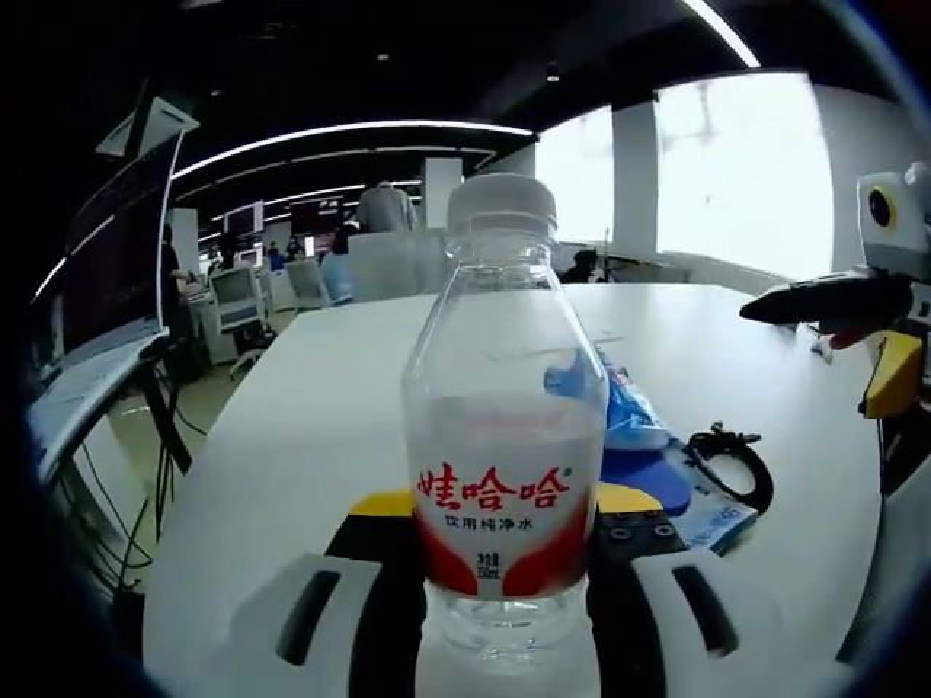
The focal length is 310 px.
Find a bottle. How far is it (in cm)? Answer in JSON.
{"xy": [502, 447], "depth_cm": 6.6}
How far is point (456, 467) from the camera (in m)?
0.067
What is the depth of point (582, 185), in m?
3.352
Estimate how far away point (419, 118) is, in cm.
319.3
